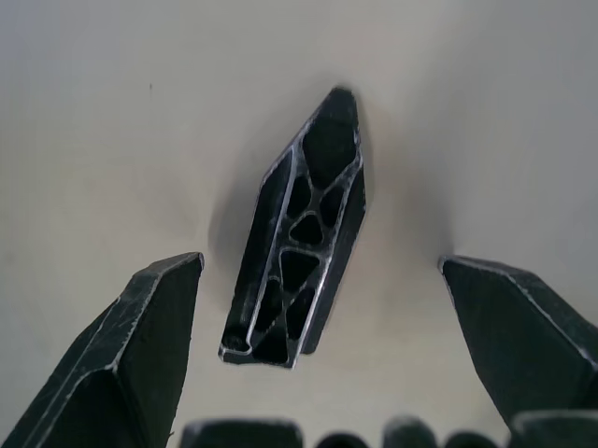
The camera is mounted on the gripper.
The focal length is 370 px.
**Depth estimate for the point at (276, 251), please. Answer in a sentence.**
Relative to the camera, the point at (276, 251) sits at a depth of 8.6cm.

**From where this photo was taken, how far away is the point at (367, 153)? Answer in a sentence.**
The camera sees the point at (367, 153) at a depth of 9.0cm.

**Could you estimate how far the point at (377, 309) is from the camera? Answer in a sentence.**
The point at (377, 309) is at a depth of 10.1cm.

**How far is the point at (310, 50) from me, looking through this camera? Answer in a sentence.**
The point at (310, 50) appears at a camera distance of 8.3cm.

**Determine whether the point at (200, 156) is located at a distance greater than 4cm from the camera. Return a boolean.**
true

**Camera-to-point at (313, 242) range? Answer in a sentence.**
The point at (313, 242) is at a depth of 8.5cm.

